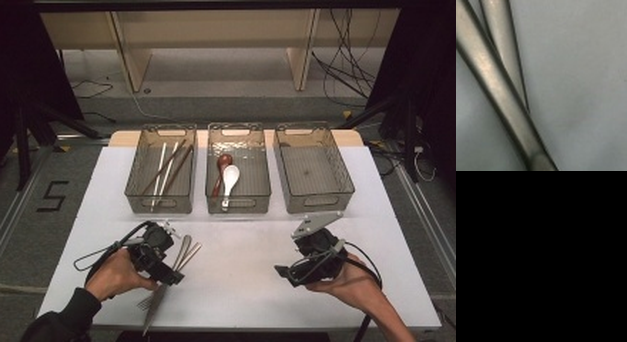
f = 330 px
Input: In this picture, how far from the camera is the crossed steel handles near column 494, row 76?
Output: about 5.1 inches
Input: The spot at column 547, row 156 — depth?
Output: about 5.1 inches
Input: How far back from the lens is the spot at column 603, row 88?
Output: about 5.6 inches
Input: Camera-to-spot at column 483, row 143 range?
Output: about 5.1 inches
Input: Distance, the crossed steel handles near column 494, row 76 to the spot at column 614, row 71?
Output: about 2.0 inches
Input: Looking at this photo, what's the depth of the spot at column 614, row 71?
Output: about 5.6 inches
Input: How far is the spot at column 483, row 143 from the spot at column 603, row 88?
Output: about 2.2 inches
